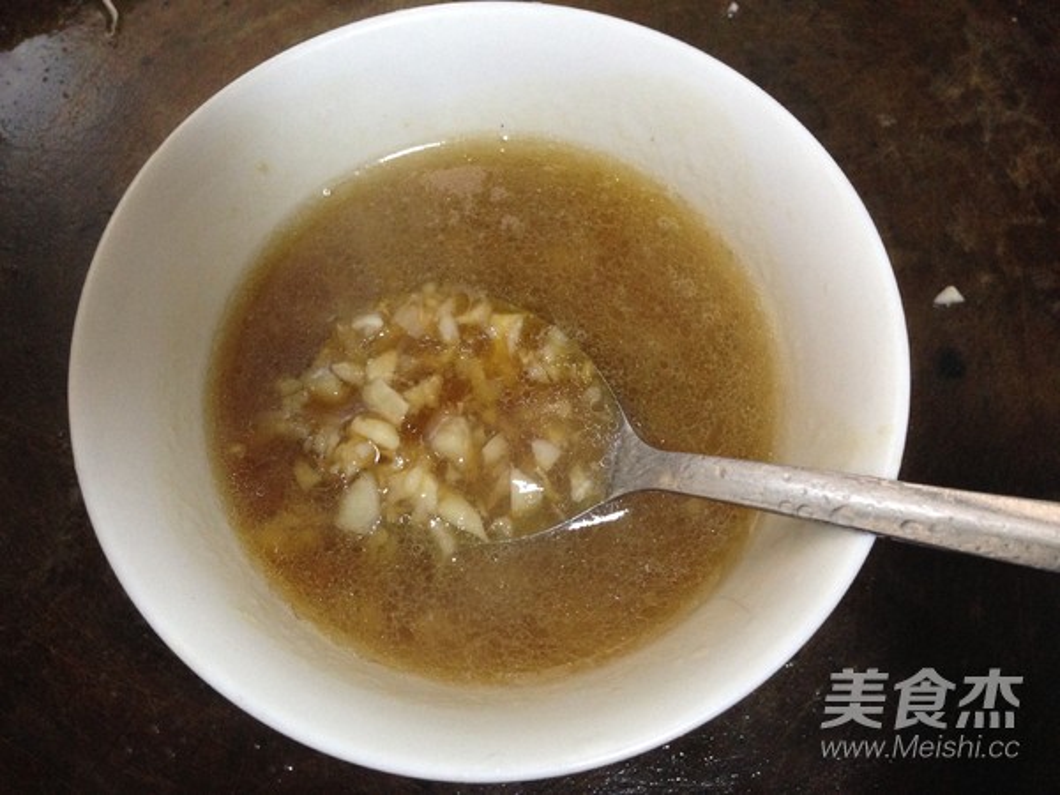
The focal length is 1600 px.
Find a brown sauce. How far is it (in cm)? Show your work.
Location: (580, 288)
Edges: (394, 665), (606, 161)
Apparent span = sqrt((606 - 394)^2 + (665 - 161)^2) = 547 px
Physical span ≈ 9.0 cm
Distance from the camera = focal length * physical span / apparent span = 1600 * 9.0 / 547 = 26.3 cm
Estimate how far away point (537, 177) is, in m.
0.278
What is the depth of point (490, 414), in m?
0.257
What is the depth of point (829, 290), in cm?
24.0
